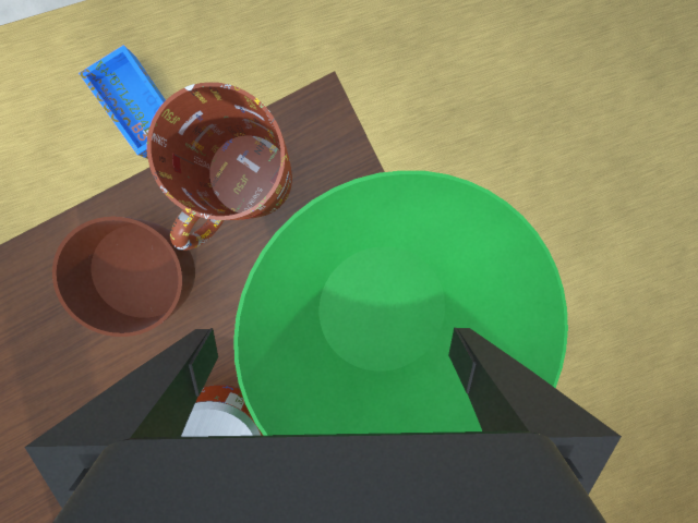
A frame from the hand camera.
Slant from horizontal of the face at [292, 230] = 68°
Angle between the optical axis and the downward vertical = 8°
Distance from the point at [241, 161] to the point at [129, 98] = 9.8 cm
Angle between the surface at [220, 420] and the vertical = 90°
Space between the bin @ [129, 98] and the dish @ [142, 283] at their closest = 4.9 cm
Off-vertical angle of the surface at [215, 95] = 1°
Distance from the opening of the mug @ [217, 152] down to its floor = 8.3 cm
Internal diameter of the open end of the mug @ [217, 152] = 6.9 cm
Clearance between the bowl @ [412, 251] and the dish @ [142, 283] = 6.7 cm
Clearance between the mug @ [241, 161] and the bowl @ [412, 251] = 1.5 cm
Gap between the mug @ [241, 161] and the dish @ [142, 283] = 1.4 cm
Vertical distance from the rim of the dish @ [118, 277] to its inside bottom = 3.1 cm
